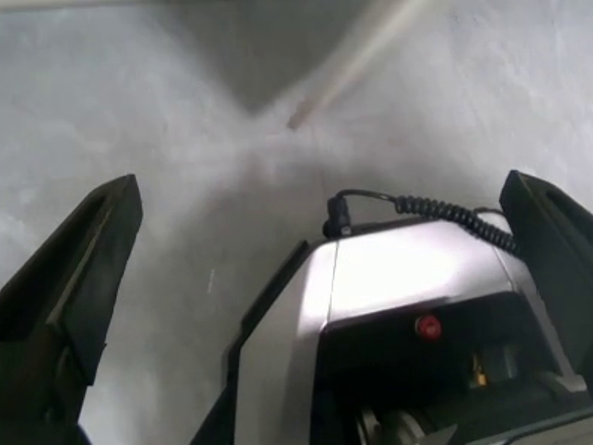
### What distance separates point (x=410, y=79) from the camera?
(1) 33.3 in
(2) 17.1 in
1

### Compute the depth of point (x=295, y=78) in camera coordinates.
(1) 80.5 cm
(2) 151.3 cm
1

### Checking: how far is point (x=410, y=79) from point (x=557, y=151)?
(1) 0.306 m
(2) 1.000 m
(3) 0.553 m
1

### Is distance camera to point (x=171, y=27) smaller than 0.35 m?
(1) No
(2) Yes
1

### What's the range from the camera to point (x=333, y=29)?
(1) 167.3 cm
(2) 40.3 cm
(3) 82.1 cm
3

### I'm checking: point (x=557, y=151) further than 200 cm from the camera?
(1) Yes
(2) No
2

